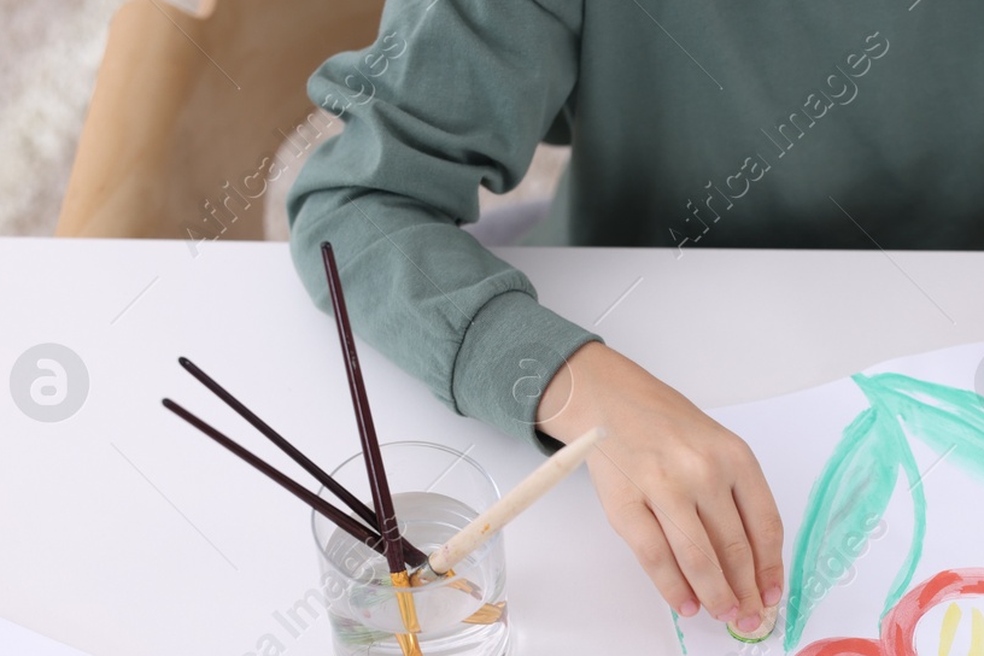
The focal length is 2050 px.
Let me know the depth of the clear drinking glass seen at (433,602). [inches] Looks like 34.0 in.
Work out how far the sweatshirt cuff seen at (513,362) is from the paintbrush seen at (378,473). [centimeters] Straight line: 11.7 cm.
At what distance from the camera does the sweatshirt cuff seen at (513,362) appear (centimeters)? It's about 91.3 cm away.
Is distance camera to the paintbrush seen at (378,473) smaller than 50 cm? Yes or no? No
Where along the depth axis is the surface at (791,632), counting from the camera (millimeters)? Depth: 891 mm.
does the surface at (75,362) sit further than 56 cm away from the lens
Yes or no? Yes
